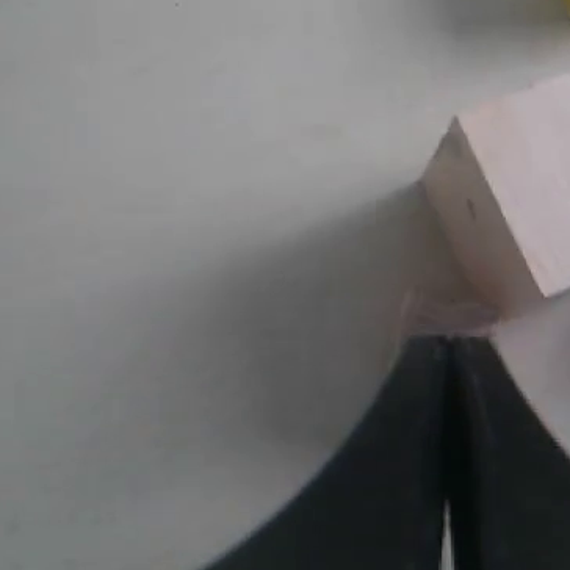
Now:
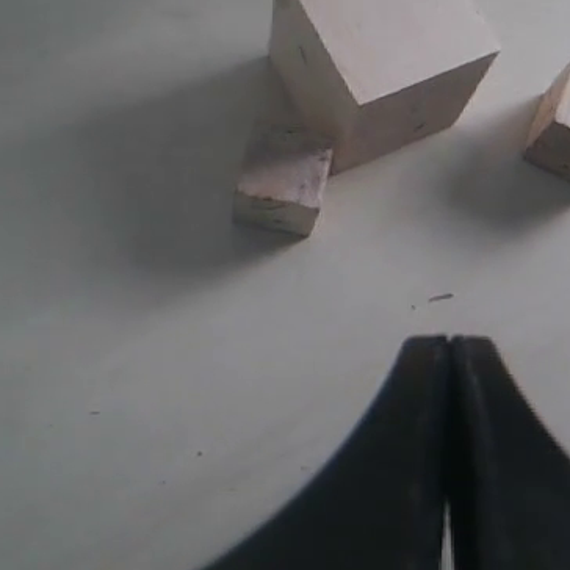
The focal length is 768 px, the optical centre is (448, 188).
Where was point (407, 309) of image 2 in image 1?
hidden
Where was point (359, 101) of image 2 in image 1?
[544, 292]
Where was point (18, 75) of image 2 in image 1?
[153, 206]
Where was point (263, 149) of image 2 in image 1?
[423, 323]
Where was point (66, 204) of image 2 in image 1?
[202, 362]
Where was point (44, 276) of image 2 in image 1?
[177, 450]
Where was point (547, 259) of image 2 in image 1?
out of view
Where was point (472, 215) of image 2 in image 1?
out of view
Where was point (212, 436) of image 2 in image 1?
out of view
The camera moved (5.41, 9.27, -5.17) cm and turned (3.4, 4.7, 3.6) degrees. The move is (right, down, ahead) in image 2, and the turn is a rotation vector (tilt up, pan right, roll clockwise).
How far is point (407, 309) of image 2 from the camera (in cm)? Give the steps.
Same point in image 1: hidden, so can't triangulate
Depth: about 38.8 cm
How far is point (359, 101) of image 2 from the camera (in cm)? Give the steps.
Same point in image 1: (544, 292)
Lens distortion: small
Without the rotation = (544, 292) rotated by (-3.4, -4.7, -3.6) degrees = (489, 334)
Parallax in y = 334 - 101 = 233 px
Pixels from centre = 334 - 188 = 146 px
Depth = (focal length * move down - pixels from centre * move ahead) / parallax = (768 * 9.27 - 146 * (-5.17)) / 233 = (7119.36 - (-754.82)) / 233 = 7874.18 / 233 = 33.8 cm
